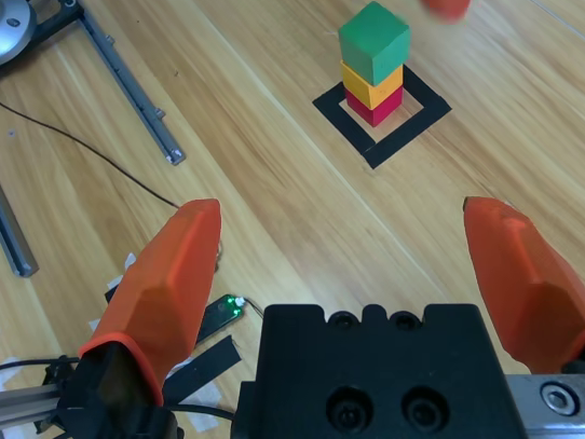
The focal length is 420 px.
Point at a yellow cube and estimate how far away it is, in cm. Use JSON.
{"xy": [370, 94], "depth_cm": 37.2}
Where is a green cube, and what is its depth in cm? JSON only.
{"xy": [375, 39], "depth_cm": 32.5}
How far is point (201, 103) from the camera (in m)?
0.471
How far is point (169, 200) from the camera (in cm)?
43.7
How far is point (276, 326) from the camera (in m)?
0.080
